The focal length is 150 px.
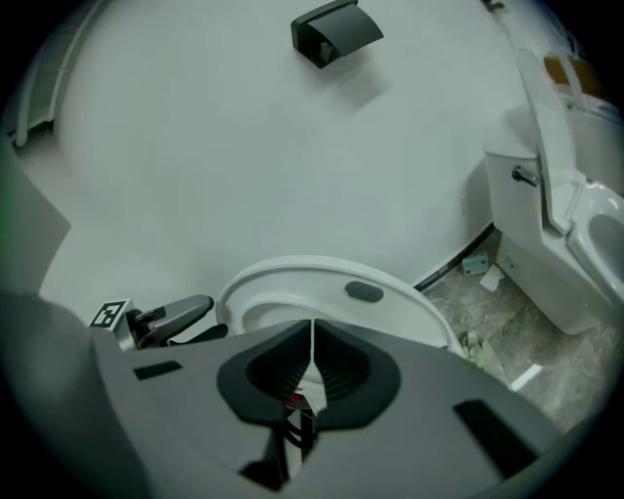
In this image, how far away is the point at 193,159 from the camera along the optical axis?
32.1 cm

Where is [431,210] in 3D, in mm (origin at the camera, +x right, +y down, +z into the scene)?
(437, -139, 431)

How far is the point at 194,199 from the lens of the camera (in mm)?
387

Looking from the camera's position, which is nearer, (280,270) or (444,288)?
(280,270)

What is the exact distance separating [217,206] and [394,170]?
21.44 inches

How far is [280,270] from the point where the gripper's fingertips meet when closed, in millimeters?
59

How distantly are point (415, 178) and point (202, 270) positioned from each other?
87.7 cm

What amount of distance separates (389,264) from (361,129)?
0.494 metres

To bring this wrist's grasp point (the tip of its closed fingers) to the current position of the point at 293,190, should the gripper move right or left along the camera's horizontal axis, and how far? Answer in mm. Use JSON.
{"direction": "left", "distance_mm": 39}

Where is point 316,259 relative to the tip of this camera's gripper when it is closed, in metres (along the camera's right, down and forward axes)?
(0.013, -0.042, 0.039)

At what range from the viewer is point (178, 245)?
0.477m

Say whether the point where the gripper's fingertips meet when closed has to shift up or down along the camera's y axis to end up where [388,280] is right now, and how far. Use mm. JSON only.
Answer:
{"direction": "up", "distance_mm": 21}

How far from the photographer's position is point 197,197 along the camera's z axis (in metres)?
0.385

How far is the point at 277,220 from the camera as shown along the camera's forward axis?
0.445 meters

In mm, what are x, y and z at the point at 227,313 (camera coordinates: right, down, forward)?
(-128, 101, 199)

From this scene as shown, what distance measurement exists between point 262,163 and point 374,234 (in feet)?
1.364

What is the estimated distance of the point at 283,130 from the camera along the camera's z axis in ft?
1.005

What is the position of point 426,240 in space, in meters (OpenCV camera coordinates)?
(0.472, -0.034, 0.503)

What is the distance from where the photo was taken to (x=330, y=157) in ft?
1.141

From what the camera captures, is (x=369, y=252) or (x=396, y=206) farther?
(x=369, y=252)

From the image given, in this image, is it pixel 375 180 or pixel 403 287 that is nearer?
pixel 403 287

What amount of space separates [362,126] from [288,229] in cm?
36.5

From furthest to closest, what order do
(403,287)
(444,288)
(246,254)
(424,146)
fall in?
(444,288)
(246,254)
(424,146)
(403,287)

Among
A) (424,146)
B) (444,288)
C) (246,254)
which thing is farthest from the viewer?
(444,288)

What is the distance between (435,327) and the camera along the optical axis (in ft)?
0.473

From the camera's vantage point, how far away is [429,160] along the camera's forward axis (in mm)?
337

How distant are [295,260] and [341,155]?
34.0 cm
